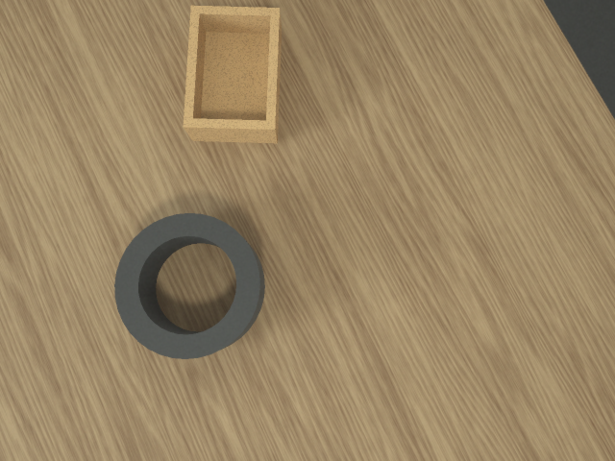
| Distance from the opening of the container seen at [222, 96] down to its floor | 3cm |
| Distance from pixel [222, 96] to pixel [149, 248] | 15cm |
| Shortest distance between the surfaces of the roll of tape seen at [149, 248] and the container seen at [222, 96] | 7cm |
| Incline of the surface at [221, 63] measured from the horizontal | 0 degrees |
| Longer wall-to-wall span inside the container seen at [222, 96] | 9cm |
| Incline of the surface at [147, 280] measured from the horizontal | 90 degrees |
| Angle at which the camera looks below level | 82 degrees |
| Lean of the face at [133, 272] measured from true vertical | 90 degrees |
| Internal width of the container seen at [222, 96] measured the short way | 6cm |
